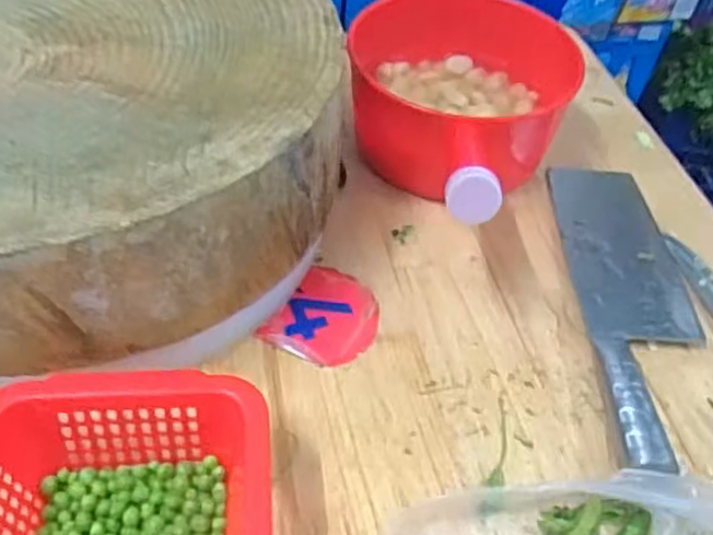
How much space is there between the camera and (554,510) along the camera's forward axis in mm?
451

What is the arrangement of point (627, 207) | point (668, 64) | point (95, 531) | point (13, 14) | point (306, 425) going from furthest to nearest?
1. point (668, 64)
2. point (627, 207)
3. point (13, 14)
4. point (306, 425)
5. point (95, 531)

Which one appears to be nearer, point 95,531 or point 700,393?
point 95,531

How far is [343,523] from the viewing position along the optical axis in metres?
0.442

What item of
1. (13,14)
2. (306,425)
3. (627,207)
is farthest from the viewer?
(627,207)

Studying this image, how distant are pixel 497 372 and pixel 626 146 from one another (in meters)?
0.324

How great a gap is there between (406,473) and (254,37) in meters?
0.327

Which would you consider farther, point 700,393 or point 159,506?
point 700,393

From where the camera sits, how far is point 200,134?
448mm

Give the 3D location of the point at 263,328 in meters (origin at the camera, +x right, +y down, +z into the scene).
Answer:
(-0.070, 0.046, 0.538)

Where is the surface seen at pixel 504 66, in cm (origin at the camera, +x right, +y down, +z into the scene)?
(14.6, -19.9, 71.9)

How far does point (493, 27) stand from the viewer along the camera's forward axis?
0.701m

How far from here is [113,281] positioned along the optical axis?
0.410 m

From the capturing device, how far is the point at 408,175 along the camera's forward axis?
0.632 metres

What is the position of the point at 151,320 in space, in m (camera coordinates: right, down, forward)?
(-0.127, 0.033, 0.445)

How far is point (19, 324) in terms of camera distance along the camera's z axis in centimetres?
41.5

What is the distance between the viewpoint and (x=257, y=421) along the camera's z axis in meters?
0.399

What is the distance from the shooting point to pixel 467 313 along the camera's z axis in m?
0.561

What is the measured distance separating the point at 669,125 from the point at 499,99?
1.034m

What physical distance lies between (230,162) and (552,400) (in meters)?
0.279

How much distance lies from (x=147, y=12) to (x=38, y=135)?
16.1 centimetres

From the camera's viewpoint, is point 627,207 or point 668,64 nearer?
point 627,207

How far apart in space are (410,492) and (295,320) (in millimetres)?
159
